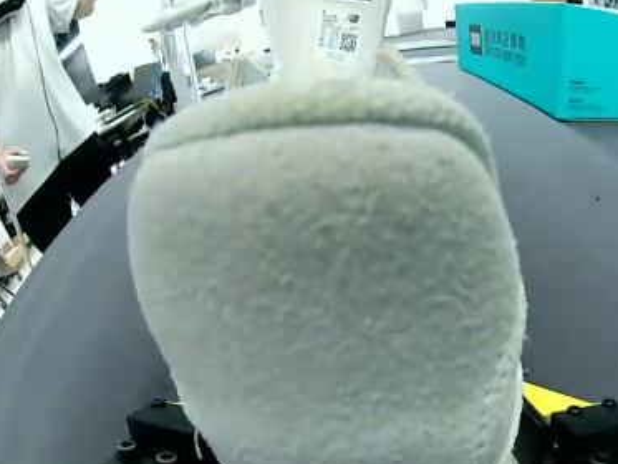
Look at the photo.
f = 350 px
The surface at (254, 35) is how far from the camera?
Answer:
Around 357.0 cm.
Which lies at a shorter distance from the camera: the surface at (428, 47) or the surface at (108, 111)?
Answer:
The surface at (428, 47), by the look of it.
Is the surface at (439, 67) nearer the camera than the surface at (593, 343) is? True or false?
Answer:
False
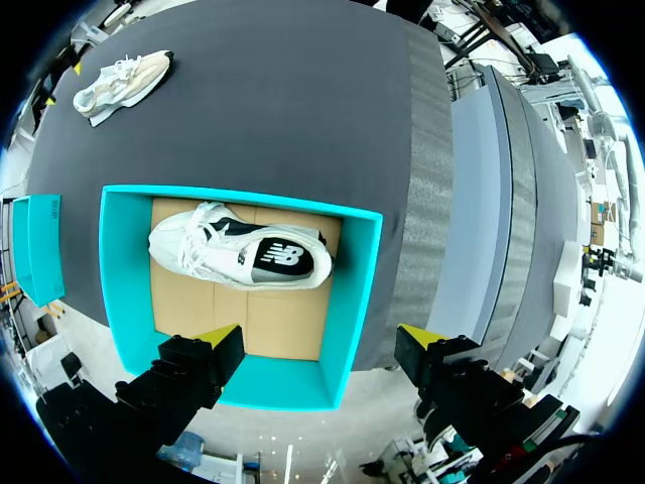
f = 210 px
The white sneaker at (243, 253) is how far from the camera?
Answer:
Around 23.4 cm.
Which lies at a shorter distance from the camera: the surface at (498, 301) or the surface at (313, 413)?
Answer:
The surface at (498, 301), by the look of it.
Is the surface at (349, 379) nearer the camera than the surface at (242, 278) is? True or false?
Answer:
False
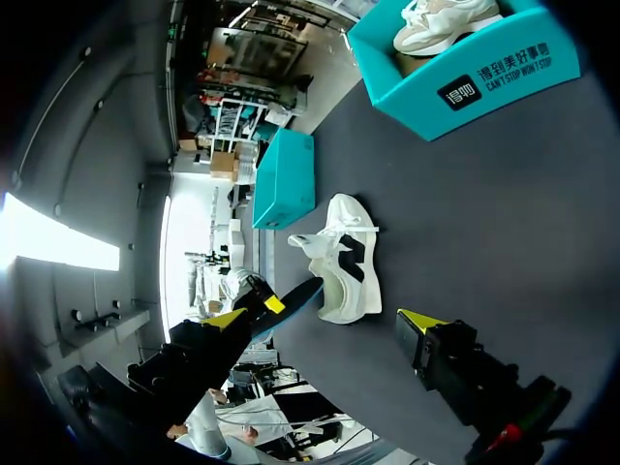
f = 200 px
The shoe at (345, 258) is how far from the camera?
Answer:
Around 39.1 cm.
Which lies at a shorter distance from the camera: the surface at (472, 206) or the surface at (193, 217)?
Answer:
The surface at (472, 206), by the look of it.
Is the surface at (358, 229) nearer the camera than the surface at (289, 276) is? True or false?
Answer:
True
